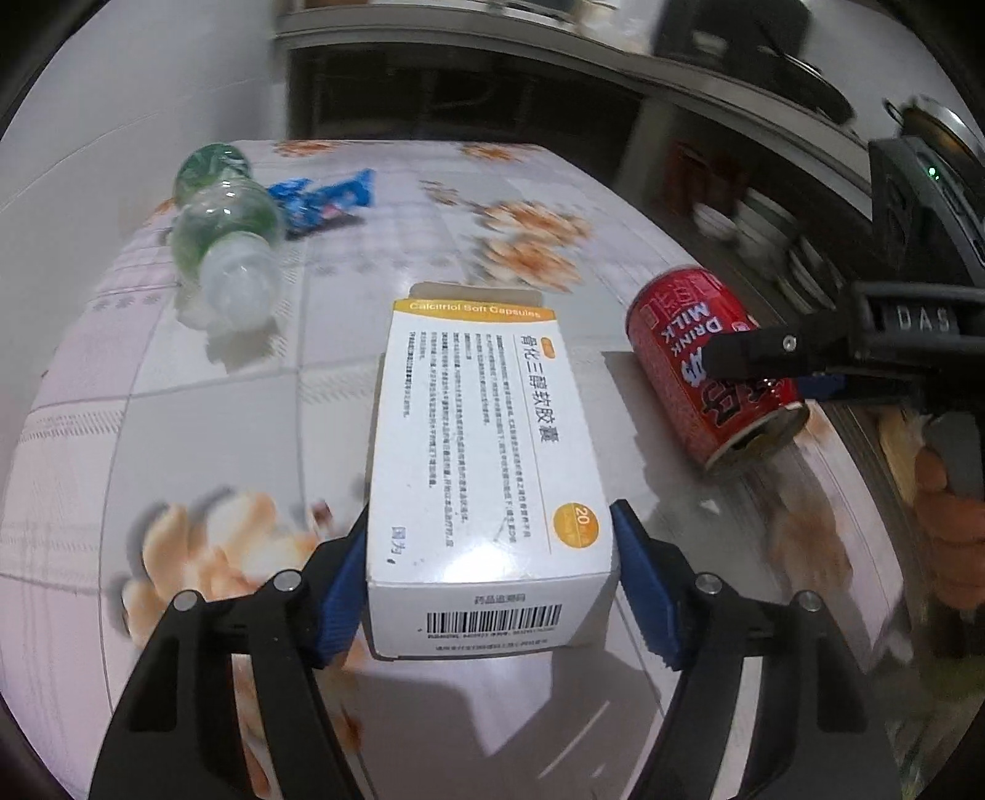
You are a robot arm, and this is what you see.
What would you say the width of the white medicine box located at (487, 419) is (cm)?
6.7 centimeters
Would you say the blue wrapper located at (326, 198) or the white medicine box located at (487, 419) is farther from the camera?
the blue wrapper
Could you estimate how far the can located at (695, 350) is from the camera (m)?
0.141 meters
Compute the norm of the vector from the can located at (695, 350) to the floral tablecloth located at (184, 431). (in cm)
21.9 centimeters
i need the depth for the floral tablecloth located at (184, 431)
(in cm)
12.1 centimeters
